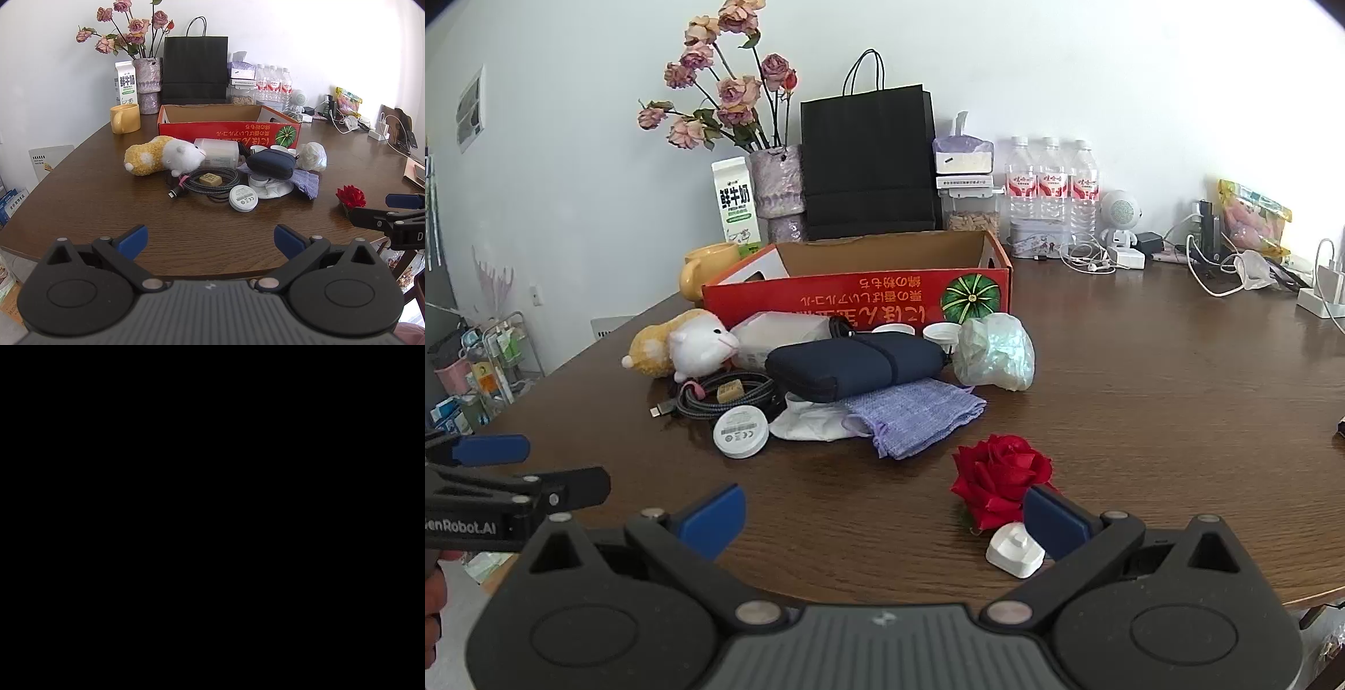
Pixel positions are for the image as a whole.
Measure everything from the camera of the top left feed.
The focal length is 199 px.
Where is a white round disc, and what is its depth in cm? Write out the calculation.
Pixel: (243, 198)
Endpoints: (230, 190), (255, 206)
Span in pixels = √((255 - 230)² + (206 - 190)²) = 30 px
Physical span ≈ 4.0 cm
Depth = focal length × physical span / span in pixels = 199 × 4.0 / 30 = 26.5 cm
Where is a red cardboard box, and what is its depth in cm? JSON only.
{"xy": [228, 130], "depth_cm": 40.2}
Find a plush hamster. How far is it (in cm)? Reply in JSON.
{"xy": [165, 155], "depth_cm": 30.5}
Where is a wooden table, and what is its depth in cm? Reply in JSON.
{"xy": [80, 191], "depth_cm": 28.9}
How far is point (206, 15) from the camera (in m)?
0.647
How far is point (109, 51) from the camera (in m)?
0.537
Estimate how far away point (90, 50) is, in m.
0.669
